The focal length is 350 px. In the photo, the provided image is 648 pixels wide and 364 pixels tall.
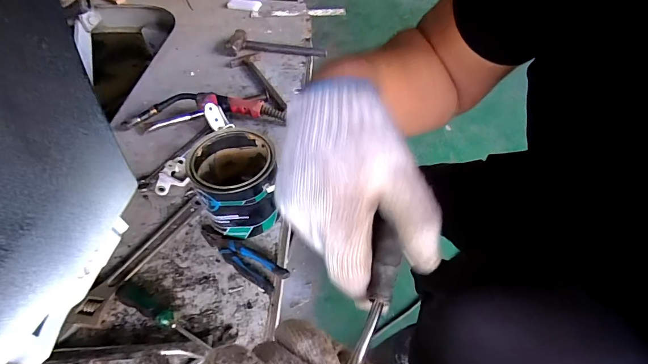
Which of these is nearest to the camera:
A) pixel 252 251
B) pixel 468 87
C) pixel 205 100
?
pixel 468 87

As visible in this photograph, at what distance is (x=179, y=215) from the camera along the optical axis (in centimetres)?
72.7

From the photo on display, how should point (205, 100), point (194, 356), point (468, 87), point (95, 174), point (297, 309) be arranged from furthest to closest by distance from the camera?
point (297, 309), point (205, 100), point (194, 356), point (468, 87), point (95, 174)

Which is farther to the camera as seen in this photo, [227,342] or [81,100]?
[227,342]

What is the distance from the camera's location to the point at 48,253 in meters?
0.196

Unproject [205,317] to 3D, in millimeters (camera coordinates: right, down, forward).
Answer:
(-203, 231, 603)

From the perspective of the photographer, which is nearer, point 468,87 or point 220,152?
point 468,87

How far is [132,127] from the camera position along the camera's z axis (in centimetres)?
89.8

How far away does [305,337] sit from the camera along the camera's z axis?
0.639ft

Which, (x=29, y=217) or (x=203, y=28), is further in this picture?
(x=203, y=28)

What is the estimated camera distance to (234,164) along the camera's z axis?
753 mm

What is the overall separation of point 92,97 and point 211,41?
1.086 metres

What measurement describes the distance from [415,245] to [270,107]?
767 millimetres

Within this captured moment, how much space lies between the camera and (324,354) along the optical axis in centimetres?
18.7

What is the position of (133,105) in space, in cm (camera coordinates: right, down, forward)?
(-52.5, -21.0, 97.1)

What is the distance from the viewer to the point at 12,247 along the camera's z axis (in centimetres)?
17.2

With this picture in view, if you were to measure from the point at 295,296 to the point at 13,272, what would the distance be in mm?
1033

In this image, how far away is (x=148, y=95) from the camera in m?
1.000

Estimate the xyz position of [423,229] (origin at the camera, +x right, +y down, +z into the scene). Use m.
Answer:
(0.060, 0.029, 0.214)

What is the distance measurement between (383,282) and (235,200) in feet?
1.448

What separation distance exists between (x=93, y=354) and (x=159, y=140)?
500 millimetres

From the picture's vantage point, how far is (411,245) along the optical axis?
0.713ft

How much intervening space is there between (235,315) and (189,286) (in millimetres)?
106
